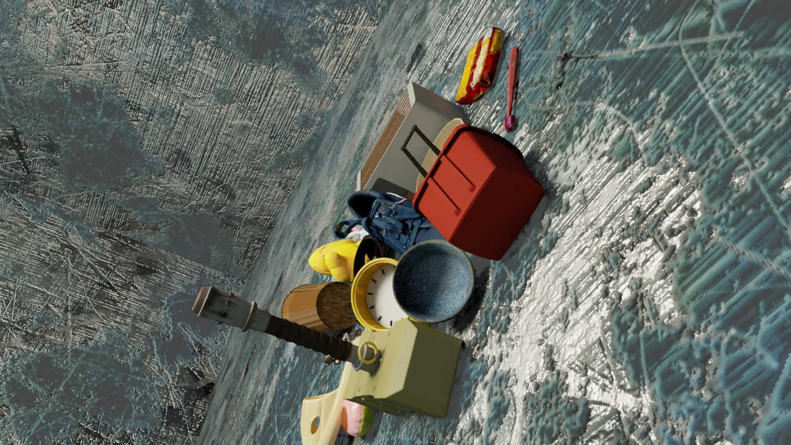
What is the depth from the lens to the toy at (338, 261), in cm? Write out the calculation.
Opposite edges: (308, 260), (355, 260)
Physical size across the line of sight ≈ 10.7 cm
Apparent size = 355 - 308 = 47 px
Focal length ≈ 570 px
Depth = focal length × physical size / apparent size = 570 × 10.7 / 47 = 129.8 cm
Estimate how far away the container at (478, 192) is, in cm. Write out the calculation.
Opposite edges: (511, 143), (448, 241)
Physical size across the line of sight ≈ 15.8 cm
Apparent size = √((511 - 448)² + (241 - 143)²) = 117 px
Depth = focal length × physical size / apparent size = 570 × 15.8 / 117 = 77.0 cm
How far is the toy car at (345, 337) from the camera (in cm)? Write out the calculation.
Opposite edges: (356, 327), (326, 365)
Physical size across the line of sight ≈ 9.3 cm
Apparent size = √((356 - 326)² + (365 - 327)²) = 48 px
Depth = focal length × physical size / apparent size = 570 × 9.3 / 48 = 110.4 cm
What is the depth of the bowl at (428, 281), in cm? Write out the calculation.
Opposite edges: (433, 239), (433, 323)
Physical size across the line of sight ≈ 11.5 cm
Apparent size = 323 - 239 = 84 px
Depth = focal length × physical size / apparent size = 570 × 11.5 / 84 = 78.0 cm
